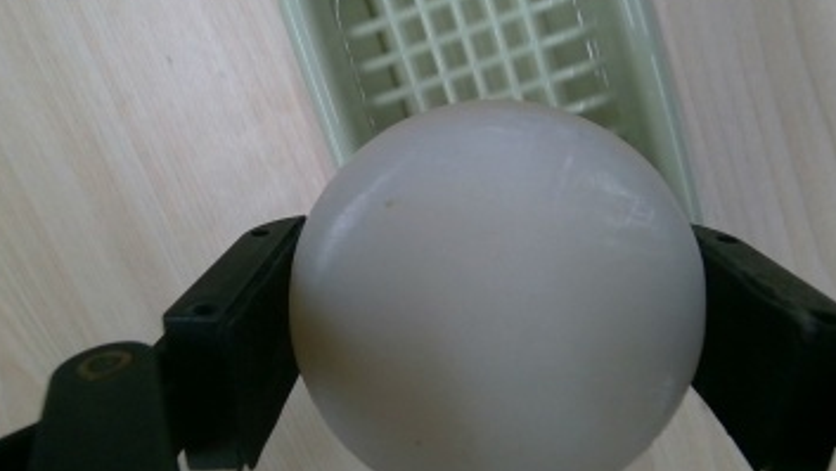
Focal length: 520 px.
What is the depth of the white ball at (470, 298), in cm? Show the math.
True span ≈ 6.1 cm
Edges: (292, 298), (702, 298)
Span in pixels = 702 - 292 = 410 px
Depth = focal length * true span / span in pixels = 520 * 6.1 / 410 = 7.7 cm
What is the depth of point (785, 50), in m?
0.155
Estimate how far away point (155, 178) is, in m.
0.167
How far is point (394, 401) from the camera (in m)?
0.076
